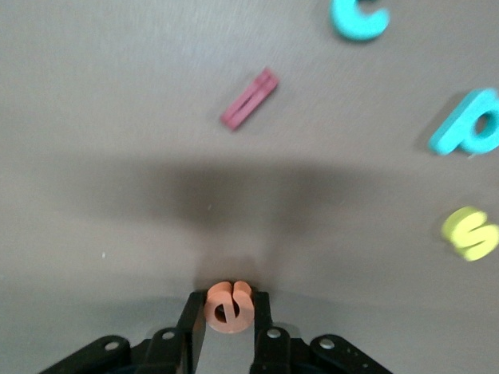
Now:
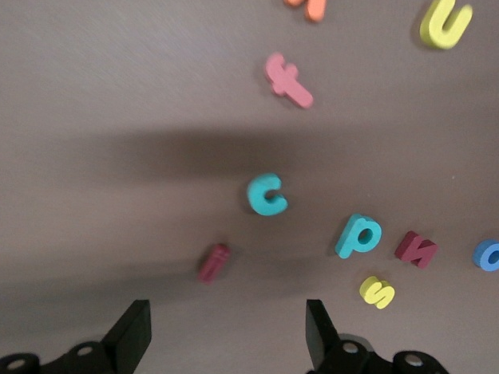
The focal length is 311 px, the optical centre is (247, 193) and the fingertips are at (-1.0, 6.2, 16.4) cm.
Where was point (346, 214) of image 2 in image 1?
[463, 87]
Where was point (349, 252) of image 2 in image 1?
[453, 145]
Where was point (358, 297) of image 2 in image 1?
[440, 234]
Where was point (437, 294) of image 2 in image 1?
out of view
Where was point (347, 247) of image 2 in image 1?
[453, 135]
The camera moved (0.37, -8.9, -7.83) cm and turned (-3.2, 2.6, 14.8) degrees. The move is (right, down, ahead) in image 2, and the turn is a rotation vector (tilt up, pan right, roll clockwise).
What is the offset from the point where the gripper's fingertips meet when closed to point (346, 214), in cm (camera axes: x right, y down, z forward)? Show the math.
In image 1: (463, 87)
Lens distortion: small
With the camera's turn undone = (463, 87) rotated by (3.2, -2.6, -14.8) degrees = (412, 20)
Disparity in y = 20 - 214 = -194 px
Pixels from centre = 20 - 193 = -173 px
Depth = (focal length * move down - pixels from centre * move ahead) / disparity = (311 * (-8.9) - (-173) * (-7.83)) / (-194) = (-2767.9 - 1354.59) / (-194) = -4122.49 / (-194) = 21.2 cm
Right of the camera = (x - centre x) * depth / focal length = (346 - 247) * 21.2 / 311 = 6.7 cm
Down from the camera = (y - centre y) * depth / focal length = (214 - 193) * 21.2 / 311 = 1.4 cm
From the fingertips = (right, down, depth) - fingertips = (6.7, 1.4, 21.2) - (-1.0, 6.2, 16.4) = (7.7, -4.8, 4.8) cm
If I closed now, would that point be between the fingertips? no
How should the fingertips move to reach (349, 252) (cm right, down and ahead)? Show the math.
In image 1: (453, 145)
Lens distortion: small
With the camera's turn undone = (453, 145) rotated by (3.2, -2.6, -14.8) degrees = (415, 80)
Disparity in y = 80 - 252 = -172 px
Pixels from centre = 80 - 193 = -113 px
Depth = (focal length * move down - pixels from centre * move ahead) / disparity = (311 * (-8.9) - (-113) * (-7.83)) / (-172) = (-2767.9 - 884.79) / (-172) = -3652.69 / (-172) = 21.2 cm
Right of the camera = (x - centre x) * depth / focal length = (349 - 247) * 21.2 / 311 = 7.0 cm
Down from the camera = (y - centre y) * depth / focal length = (252 - 193) * 21.2 / 311 = 4.0 cm
From the fingertips = (right, down, depth) - fingertips = (7.0, 4.0, 21.2) - (-1.0, 6.2, 16.4) = (8.0, -2.2, 4.8) cm
If I closed now, would that point be between the fingertips? no
